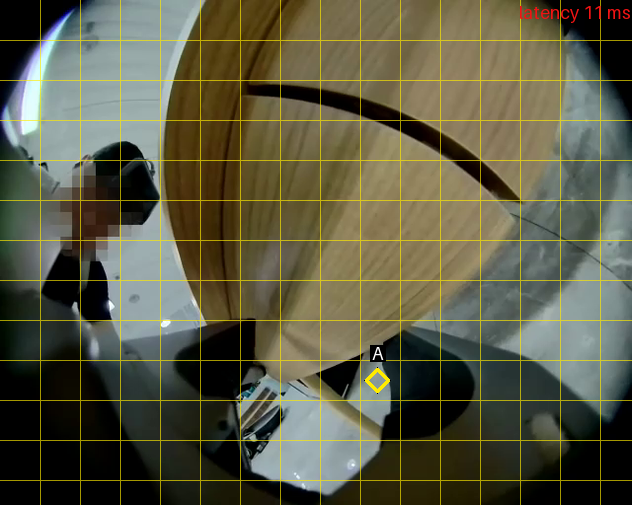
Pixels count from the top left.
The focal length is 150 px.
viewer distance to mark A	42.1 cm
